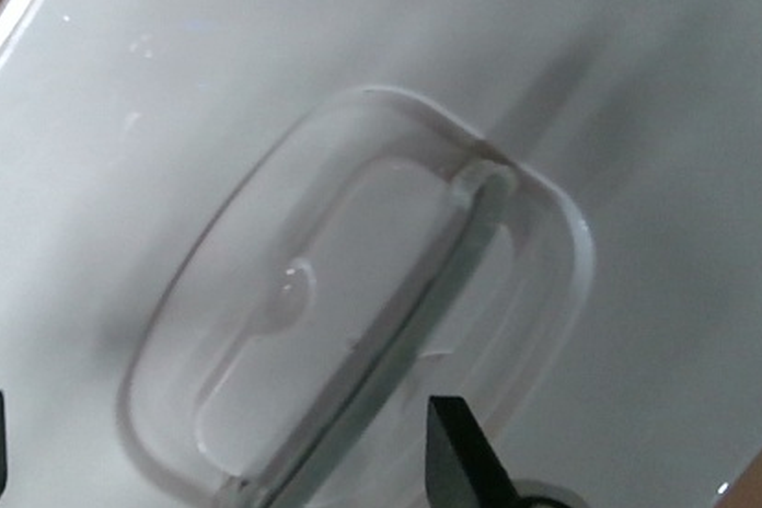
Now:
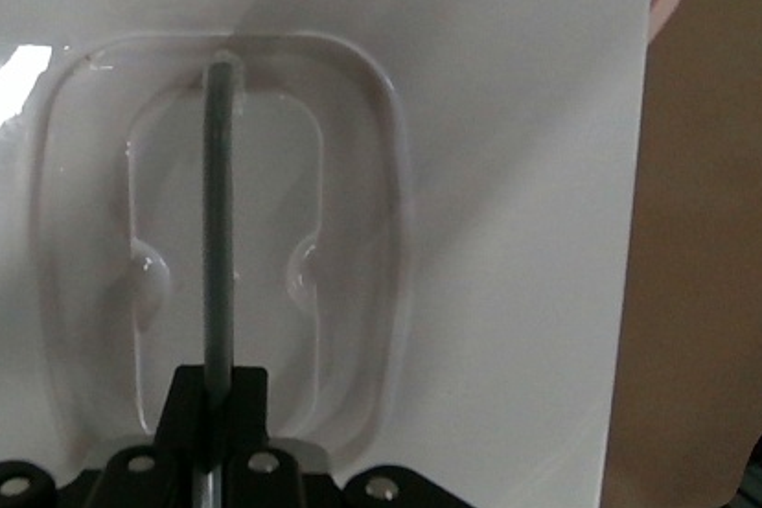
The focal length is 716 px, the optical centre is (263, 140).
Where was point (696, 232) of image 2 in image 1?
out of view
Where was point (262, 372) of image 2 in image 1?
on the gripper
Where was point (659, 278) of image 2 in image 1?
out of view
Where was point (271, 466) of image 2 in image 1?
on the gripper
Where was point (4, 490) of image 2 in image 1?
on the gripper
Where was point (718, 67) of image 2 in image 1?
out of view
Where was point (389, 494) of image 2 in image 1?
on the gripper
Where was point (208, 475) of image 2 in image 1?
on the gripper
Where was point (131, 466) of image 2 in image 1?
on the gripper
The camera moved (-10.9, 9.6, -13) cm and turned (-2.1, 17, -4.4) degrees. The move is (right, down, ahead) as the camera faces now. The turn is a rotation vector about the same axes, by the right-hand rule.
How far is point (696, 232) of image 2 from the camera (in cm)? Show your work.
In image 1: out of view, so can't triangulate
Depth ~ 52.8 cm
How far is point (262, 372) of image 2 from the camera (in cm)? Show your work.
In image 1: it moves with the camera, so can't triangulate
Depth ~ 15.7 cm
